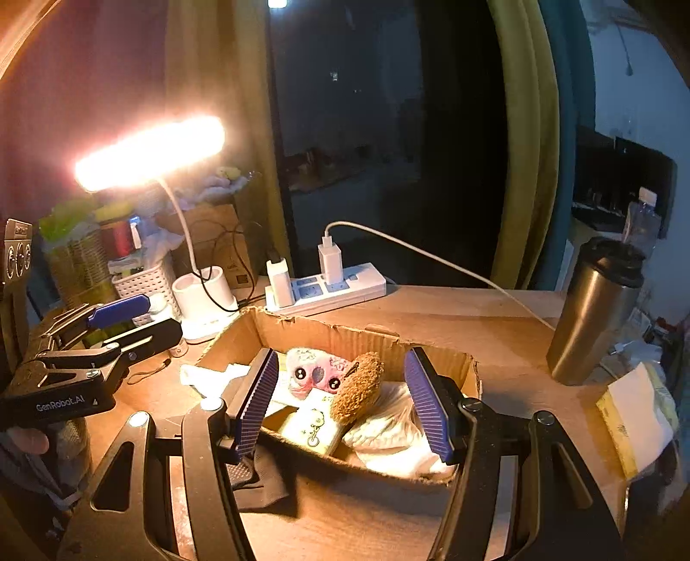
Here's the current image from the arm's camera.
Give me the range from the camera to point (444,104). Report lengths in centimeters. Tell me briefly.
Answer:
59.8 cm.
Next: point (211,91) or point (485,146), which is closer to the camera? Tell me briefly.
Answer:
Point (211,91) is closest.
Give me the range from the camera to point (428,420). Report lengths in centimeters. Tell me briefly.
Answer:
That's 8.3 cm.
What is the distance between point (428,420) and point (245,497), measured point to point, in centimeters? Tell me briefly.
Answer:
Approximately 20.8 cm.
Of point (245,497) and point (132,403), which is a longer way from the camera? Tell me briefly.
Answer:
Point (132,403), it's more distant.
